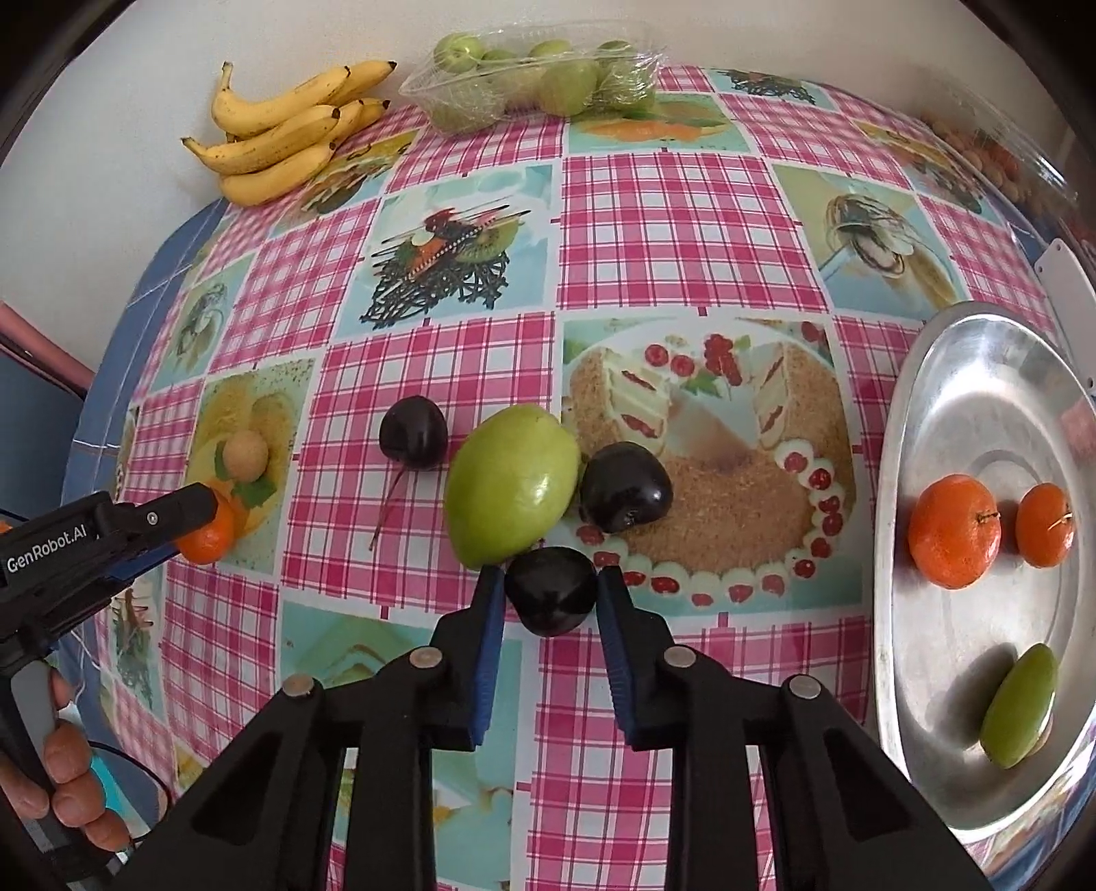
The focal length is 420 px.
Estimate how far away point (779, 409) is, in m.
0.137
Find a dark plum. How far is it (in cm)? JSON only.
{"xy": [549, 602], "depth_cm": 11.6}
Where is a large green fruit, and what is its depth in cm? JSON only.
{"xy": [510, 483], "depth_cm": 11.5}
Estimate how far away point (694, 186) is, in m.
0.175
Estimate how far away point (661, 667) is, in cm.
7.4
